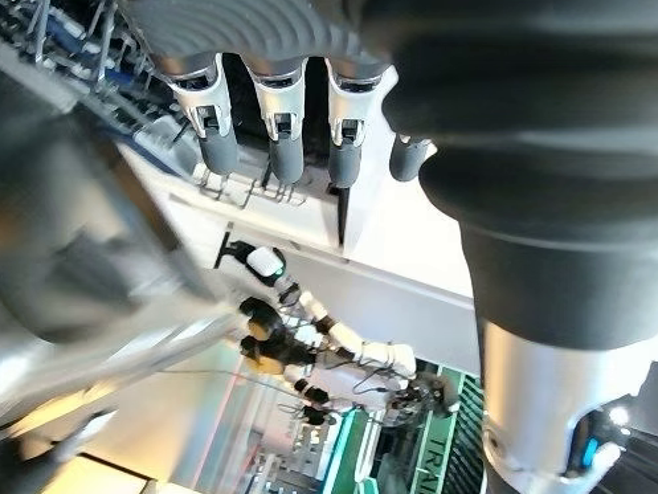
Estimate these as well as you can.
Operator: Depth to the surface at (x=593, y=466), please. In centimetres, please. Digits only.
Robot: 11.8
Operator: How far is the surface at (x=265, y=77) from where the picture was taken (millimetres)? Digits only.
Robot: 153
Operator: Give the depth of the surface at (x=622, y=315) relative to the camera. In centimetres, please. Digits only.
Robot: 8.5
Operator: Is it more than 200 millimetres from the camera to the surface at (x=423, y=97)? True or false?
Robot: False
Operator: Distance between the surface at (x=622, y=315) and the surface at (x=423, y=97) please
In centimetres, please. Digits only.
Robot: 5.9
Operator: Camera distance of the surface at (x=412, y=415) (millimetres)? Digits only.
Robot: 1203
